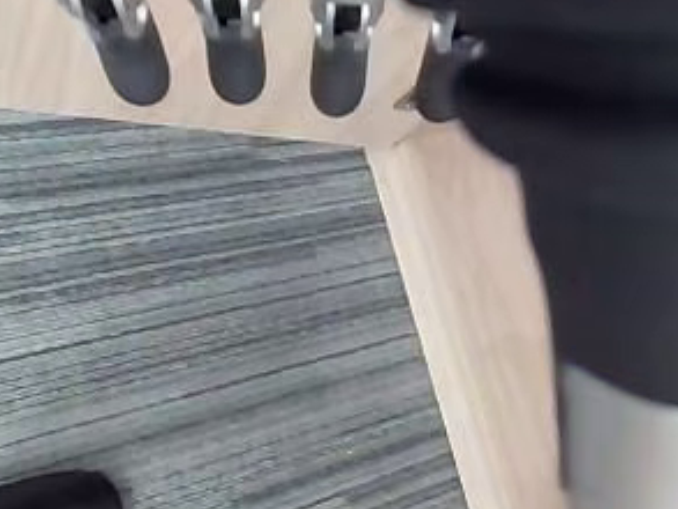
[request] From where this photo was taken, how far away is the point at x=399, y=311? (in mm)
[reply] 683 mm
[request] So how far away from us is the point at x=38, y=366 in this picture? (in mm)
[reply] 547 mm
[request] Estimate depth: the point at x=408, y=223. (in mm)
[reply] 671 mm
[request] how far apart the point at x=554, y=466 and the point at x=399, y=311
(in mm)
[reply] 198 mm
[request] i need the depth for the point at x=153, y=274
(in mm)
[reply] 597 mm
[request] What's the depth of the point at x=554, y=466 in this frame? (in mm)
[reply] 641 mm
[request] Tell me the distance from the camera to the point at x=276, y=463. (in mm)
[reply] 603 mm
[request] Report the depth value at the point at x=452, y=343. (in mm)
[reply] 653 mm
